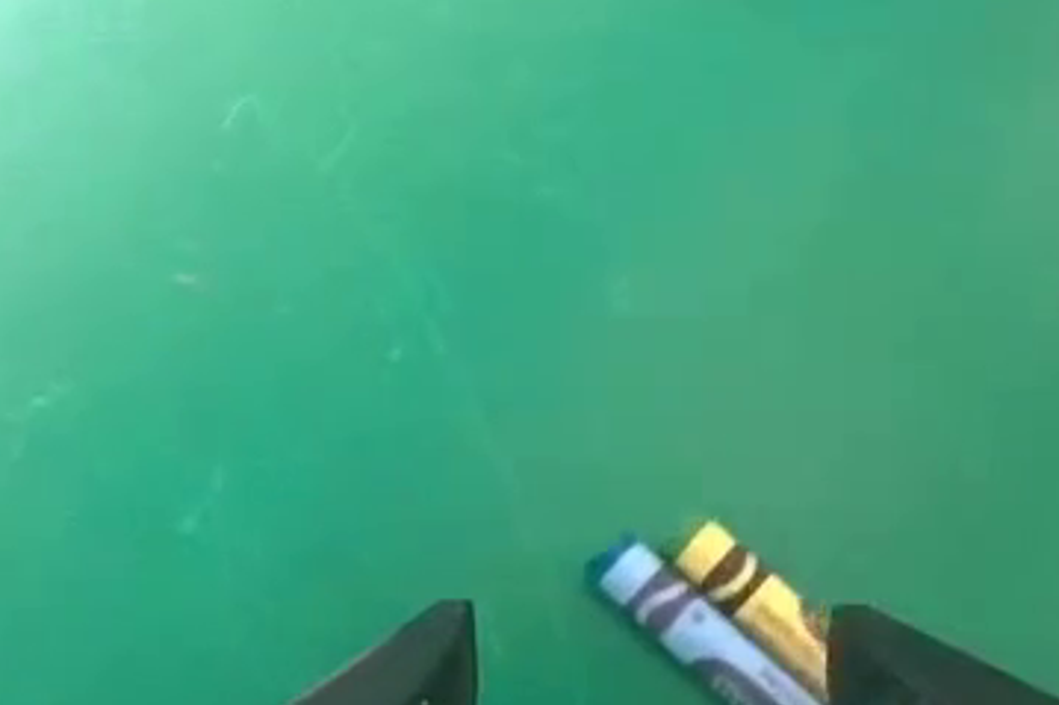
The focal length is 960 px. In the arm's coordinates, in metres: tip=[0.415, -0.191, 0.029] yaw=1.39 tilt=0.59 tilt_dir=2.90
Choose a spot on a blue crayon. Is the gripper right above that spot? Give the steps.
Blue crayon: at (629, 573)
Where the gripper would land: (632, 659)
Gap right in the picture ~ -0.001 m
Gap up in the picture ~ 0.012 m
Picture right, in the arm's axes = (cos(yaw), sin(yaw)) = (cos(1.39), sin(1.39)) = (0.180, 0.984)
Picture up, in the arm's axes = (-sin(yaw), cos(yaw)) = (-0.984, 0.180)
Move = gap right * picture right + gap up * picture up = -0.001 * (0.180, 0.984) + 0.012 * (-0.984, 0.180) = (-0.012, 0.001) m
New position = tip + move = (0.415, -0.191) + (-0.012, 0.001) = (0.403, -0.190) m
Distance to move = sqrt((-0.012)**2 + 0.001**2) = 0.012 m
Lined up (within 0.02 m)? 0.012 < 0.02, so yes
